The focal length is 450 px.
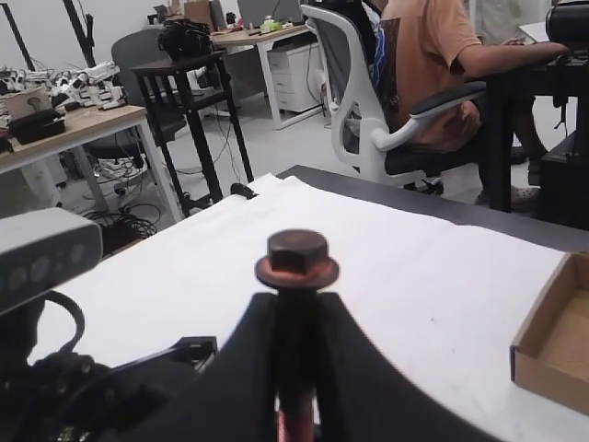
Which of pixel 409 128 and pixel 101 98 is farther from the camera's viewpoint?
pixel 101 98

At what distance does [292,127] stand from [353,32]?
7.604 ft

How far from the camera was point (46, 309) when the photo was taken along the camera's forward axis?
0.621 m

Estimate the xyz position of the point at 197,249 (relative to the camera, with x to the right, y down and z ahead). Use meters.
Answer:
(-0.148, 0.073, 0.692)

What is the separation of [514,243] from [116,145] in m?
2.384

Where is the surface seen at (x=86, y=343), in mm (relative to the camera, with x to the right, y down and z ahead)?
(-247, 169, 539)

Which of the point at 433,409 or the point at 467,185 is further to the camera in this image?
the point at 467,185

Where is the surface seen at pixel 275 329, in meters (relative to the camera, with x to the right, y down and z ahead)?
(-0.004, 0.029, 0.102)

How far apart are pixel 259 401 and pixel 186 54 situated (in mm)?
2302

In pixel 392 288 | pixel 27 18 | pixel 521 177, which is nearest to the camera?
pixel 392 288

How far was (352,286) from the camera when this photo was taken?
0.537 metres

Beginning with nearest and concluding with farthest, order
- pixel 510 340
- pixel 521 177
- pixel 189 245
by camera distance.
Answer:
1. pixel 510 340
2. pixel 189 245
3. pixel 521 177

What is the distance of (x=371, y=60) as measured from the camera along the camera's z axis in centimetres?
155.7

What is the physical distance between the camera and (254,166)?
311.1cm

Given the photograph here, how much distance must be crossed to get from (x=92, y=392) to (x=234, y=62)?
4.501 m

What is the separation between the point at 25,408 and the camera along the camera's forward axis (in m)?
0.164

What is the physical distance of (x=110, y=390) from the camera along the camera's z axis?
0.554 ft

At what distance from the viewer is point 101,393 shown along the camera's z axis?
165 mm

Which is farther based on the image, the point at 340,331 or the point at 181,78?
the point at 181,78

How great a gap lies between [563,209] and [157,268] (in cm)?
145.5

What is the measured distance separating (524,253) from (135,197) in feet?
8.931

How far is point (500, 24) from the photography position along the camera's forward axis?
4.683 m

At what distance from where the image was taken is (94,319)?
0.578m
